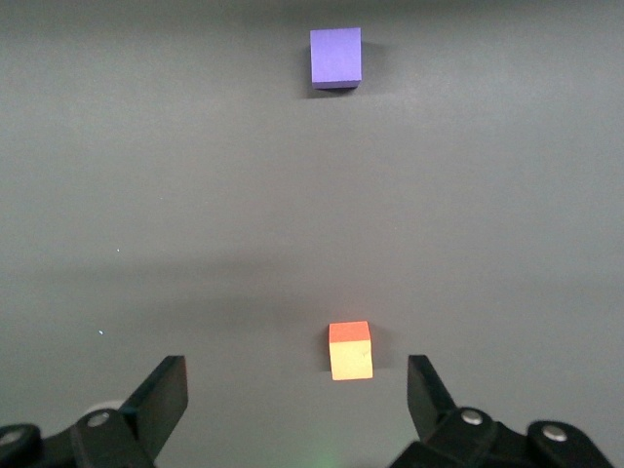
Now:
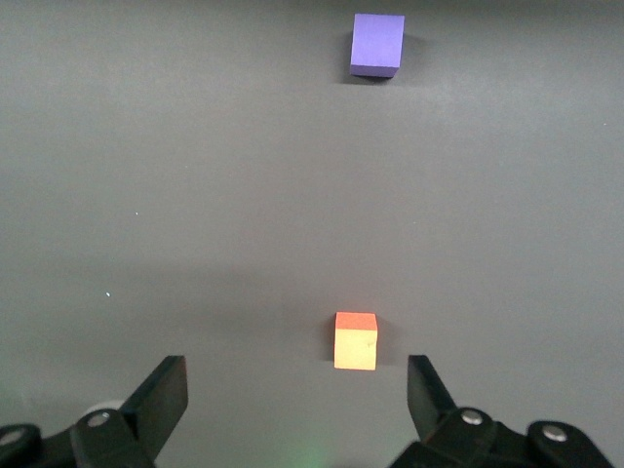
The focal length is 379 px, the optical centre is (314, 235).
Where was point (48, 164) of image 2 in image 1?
[21, 211]
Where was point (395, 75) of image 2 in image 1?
[359, 85]
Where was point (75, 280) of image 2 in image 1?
[66, 321]
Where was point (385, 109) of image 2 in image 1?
[353, 120]
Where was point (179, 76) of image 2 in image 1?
[142, 108]
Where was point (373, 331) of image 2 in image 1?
[367, 341]
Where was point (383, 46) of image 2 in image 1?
[342, 60]
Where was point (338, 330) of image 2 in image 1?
[332, 343]
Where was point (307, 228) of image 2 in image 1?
[290, 246]
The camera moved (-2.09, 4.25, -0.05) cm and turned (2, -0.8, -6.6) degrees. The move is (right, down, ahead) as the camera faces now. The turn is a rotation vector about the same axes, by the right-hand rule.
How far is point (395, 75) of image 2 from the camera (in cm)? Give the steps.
In image 1: (359, 85)
Lens distortion: small
Without the rotation = (359, 85) rotated by (-2, 0.8, 6.6) degrees = (380, 106)
Shift in y = 106 - 75 = 31 px
Pixels from centre = 106 - 235 = -129 px
Depth = (focal length · move down - pixels from centre · move ahead) / shift = (379 · 4.25 - (-129) · (-0.05)) / 31 = (1610.75 - 6.45) / 31 = 1604.3 / 31 = 51.8 cm
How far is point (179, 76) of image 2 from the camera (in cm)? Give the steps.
In image 1: (142, 108)
Lens distortion: small
Without the rotation = (142, 108) rotated by (-2, 0.8, 6.6) degrees = (165, 105)
Shift in y = 105 - 76 = 29 px
Pixels from centre = 105 - 235 = -130 px
Depth = (focal length · move down - pixels from centre · move ahead) / shift = (379 · 4.25 - (-130) · (-0.05)) / 29 = (1610.75 - 6.5) / 29 = 1604.25 / 29 = 55.3 cm
